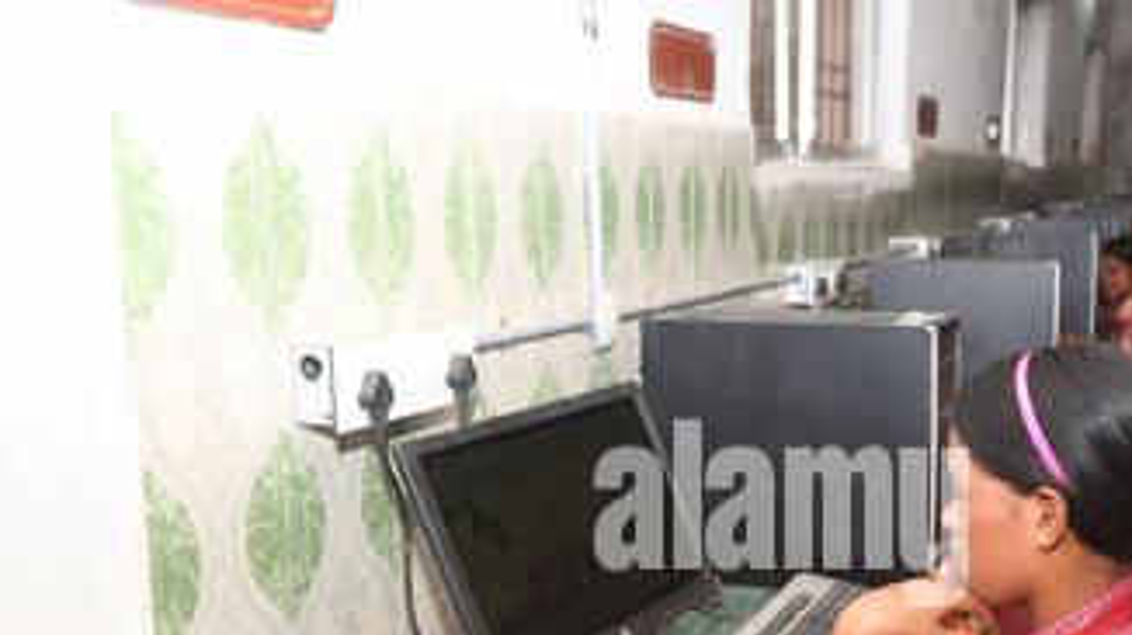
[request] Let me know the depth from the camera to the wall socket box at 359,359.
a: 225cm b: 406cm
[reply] a
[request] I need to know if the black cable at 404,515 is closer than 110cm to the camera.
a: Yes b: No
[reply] b
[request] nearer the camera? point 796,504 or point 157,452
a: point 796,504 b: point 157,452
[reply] b
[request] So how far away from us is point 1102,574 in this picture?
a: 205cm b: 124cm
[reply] a
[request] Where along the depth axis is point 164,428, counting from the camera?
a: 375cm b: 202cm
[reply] b
